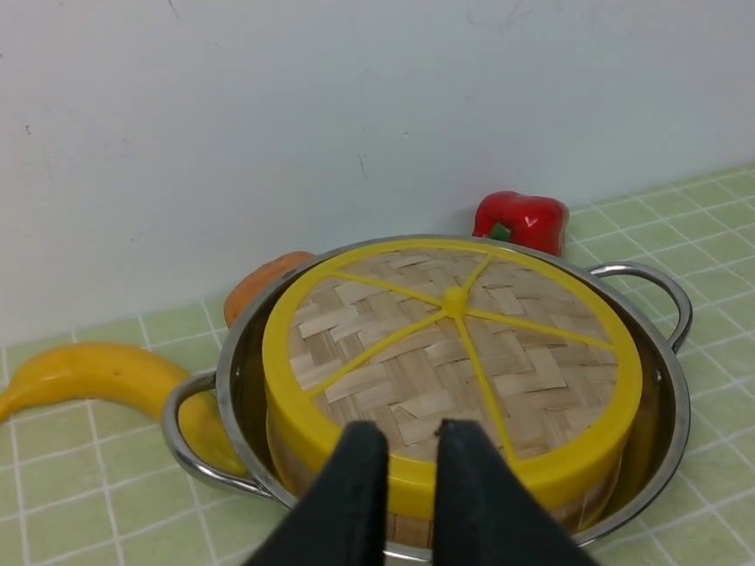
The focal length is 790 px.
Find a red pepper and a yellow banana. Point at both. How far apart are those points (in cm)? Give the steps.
Red pepper: at (520, 220), depth ≈ 61.8 cm
Yellow banana: at (85, 378), depth ≈ 51.0 cm
Offset in the image plane ≈ 31.5 cm
Depth offset = 61.8 - 51.0 = 10.8 cm
Straight-line distance = √(offset in the image plane² + depth offset²) = √(31.5² + 10.8²) = 33.3 cm
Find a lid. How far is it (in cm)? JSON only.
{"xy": [454, 353], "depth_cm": 42.6}
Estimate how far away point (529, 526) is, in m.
0.085
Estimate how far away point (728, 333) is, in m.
0.601
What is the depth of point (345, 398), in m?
0.408
